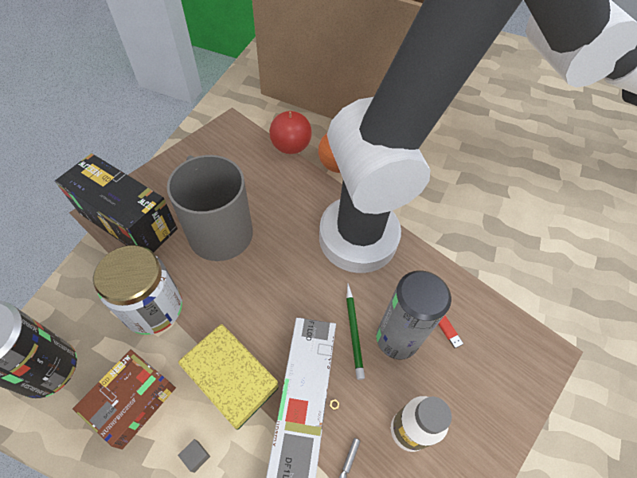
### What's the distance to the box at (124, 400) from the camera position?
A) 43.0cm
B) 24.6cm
A

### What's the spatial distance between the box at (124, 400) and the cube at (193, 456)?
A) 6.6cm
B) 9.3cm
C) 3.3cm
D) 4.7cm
B

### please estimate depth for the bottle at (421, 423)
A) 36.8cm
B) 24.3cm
A

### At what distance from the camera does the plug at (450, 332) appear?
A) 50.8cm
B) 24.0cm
A

